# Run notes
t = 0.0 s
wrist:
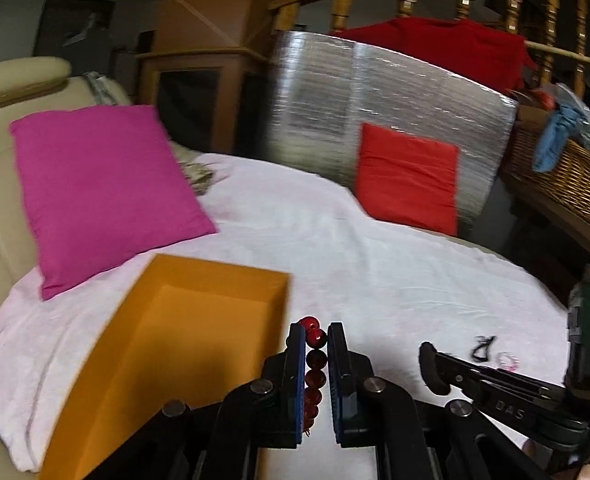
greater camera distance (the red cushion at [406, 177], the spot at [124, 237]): the red cushion at [406, 177]
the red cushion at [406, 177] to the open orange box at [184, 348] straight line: 34.6 inches
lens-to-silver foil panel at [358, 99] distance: 38.2 inches
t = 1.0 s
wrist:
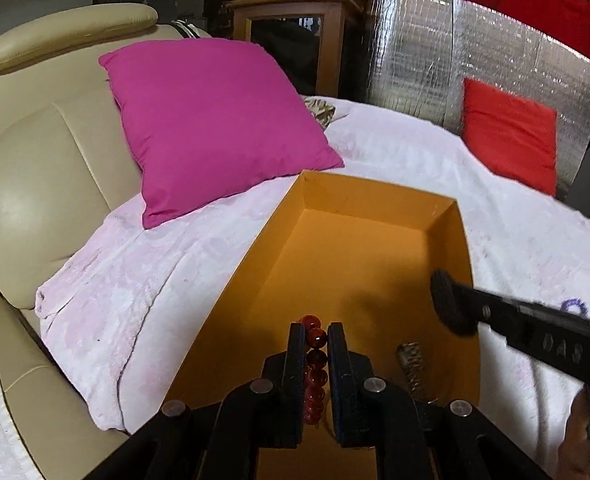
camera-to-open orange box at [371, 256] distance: 12.2 inches
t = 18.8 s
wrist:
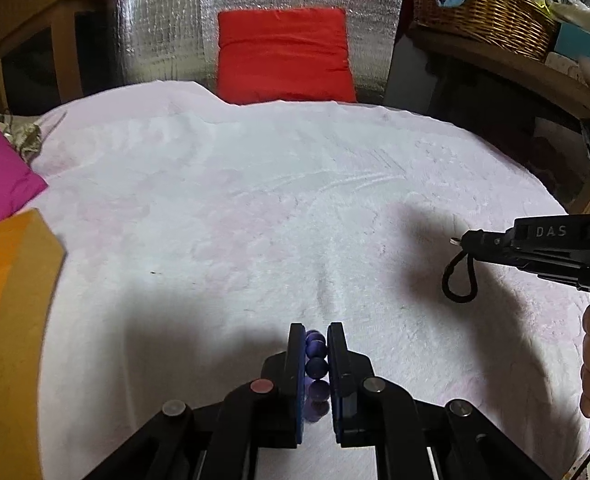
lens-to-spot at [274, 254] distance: 9.3 inches
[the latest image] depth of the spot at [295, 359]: 3.5 inches
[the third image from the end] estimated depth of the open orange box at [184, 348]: 12.0 inches
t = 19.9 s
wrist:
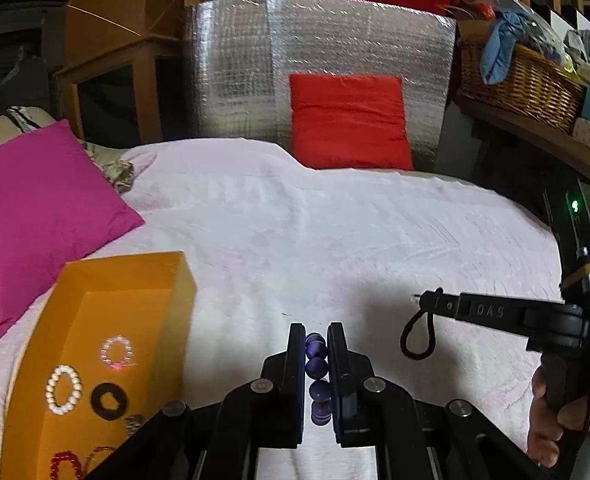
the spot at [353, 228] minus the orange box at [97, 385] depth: 9.8 inches
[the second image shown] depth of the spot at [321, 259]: 12.2 inches
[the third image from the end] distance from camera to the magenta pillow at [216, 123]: 15.6 inches
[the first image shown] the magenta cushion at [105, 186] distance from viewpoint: 16.0 inches
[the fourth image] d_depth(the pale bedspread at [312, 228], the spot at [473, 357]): 8.7 inches
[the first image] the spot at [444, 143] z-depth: 37.8 inches
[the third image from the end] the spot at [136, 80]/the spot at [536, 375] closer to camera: the spot at [536, 375]
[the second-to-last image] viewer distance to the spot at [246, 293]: 8.2 inches
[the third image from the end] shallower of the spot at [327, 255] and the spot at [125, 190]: the spot at [327, 255]
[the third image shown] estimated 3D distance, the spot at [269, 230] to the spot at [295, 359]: 6.9 inches
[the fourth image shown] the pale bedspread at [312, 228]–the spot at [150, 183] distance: 16.3 inches
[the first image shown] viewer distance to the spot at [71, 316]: 12.0 inches
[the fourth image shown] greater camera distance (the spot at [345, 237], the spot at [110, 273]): the spot at [345, 237]
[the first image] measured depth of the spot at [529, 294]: 21.3 inches
